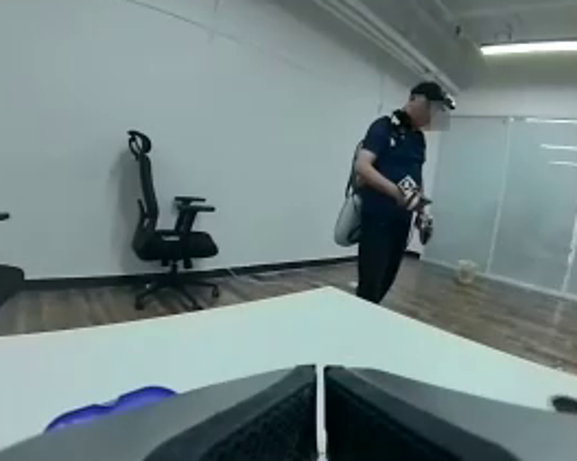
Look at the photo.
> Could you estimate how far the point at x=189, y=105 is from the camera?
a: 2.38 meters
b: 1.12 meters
a
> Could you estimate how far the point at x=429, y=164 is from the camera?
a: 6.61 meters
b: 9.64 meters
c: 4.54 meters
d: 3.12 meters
c
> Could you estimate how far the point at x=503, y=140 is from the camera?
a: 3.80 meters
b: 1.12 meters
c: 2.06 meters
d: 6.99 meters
a
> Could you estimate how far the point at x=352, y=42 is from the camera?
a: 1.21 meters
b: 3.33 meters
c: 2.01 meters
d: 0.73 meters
b
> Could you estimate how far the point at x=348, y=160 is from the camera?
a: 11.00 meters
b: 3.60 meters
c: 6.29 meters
b
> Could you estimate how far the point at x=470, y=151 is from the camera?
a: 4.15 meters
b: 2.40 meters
a
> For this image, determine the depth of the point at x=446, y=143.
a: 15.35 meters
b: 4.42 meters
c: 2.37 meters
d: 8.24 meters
b
